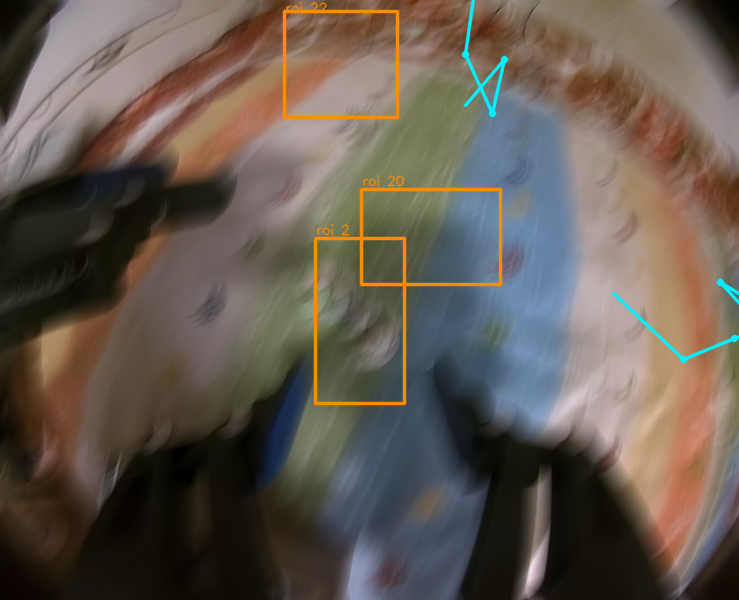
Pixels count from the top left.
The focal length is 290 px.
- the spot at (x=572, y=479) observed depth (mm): 49
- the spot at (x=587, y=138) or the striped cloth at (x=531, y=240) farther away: spot at (x=587, y=138)
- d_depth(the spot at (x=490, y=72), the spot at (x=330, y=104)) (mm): 57
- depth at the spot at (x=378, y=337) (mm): 176
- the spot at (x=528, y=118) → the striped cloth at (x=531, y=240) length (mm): 234
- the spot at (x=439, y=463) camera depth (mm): 146
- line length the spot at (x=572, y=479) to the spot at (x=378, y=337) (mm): 138
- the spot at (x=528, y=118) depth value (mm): 287
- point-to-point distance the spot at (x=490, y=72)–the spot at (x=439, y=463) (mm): 564
